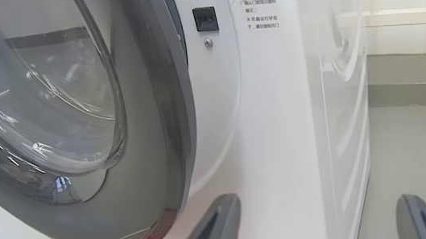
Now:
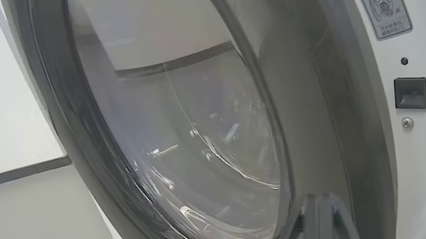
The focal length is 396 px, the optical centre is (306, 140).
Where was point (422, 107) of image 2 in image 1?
[215, 29]
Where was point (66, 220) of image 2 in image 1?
out of view
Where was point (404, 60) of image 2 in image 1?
out of view
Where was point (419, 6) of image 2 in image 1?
out of view
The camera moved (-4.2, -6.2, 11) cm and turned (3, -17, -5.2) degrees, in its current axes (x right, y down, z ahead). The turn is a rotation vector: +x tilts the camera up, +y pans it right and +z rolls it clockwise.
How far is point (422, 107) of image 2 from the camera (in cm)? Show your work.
In image 1: (215, 29)
Lens distortion: small
With the camera's turn undone = (215, 29) rotated by (-3, 17, 5.2) degrees = (343, 51)
Parallax in x = 343 − 422 = -79 px
Pixels from centre = 343 − 306 = 37 px
Depth = (focal length × move right − pixels from centre × move ahead) ÷ parallax = (396 × (-4.2) − 37 × 11) ÷ (-79) = (-1663.2 − 407) ÷ (-79) = -2070.2 ÷ (-79) = 26.2 cm
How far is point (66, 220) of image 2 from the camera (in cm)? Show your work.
In image 1: out of view, so can't triangulate
Depth ≈ 108.5 cm
